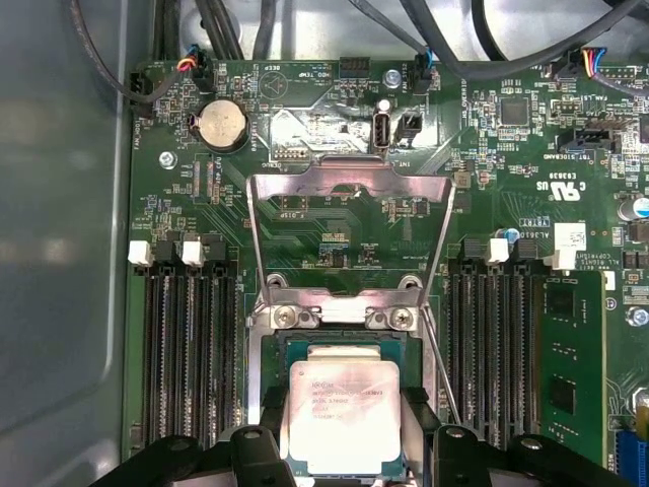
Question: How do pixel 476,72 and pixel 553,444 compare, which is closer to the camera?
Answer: Pixel 553,444.

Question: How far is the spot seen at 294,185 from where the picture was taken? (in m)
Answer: 0.166 m.

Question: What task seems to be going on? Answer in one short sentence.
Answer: The gripper seems to be placing a processor in its socket or removing it.

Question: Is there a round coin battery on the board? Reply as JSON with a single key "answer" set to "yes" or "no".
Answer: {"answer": "yes"}

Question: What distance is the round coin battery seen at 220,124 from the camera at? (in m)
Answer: It's about 0.164 m away.

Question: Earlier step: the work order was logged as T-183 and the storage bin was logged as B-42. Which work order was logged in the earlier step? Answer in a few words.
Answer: T-183

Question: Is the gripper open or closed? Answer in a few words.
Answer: Open, around the processor

